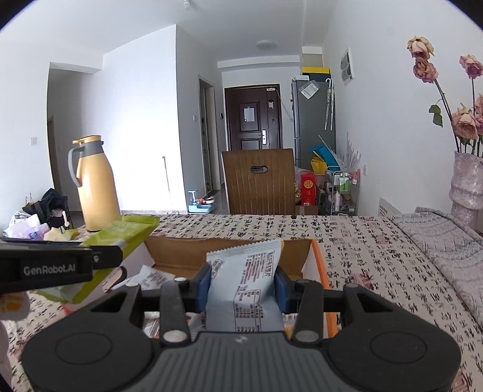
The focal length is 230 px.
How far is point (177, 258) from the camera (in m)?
0.411
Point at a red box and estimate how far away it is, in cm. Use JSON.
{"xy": [307, 177], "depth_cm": 186.9}
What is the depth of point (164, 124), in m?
2.562
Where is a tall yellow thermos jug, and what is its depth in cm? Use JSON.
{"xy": [94, 178], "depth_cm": 58.4}
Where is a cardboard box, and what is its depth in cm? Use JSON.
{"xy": [178, 256], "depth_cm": 40.8}
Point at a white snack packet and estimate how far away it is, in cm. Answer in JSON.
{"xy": [240, 304], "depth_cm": 11.3}
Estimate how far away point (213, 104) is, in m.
3.763
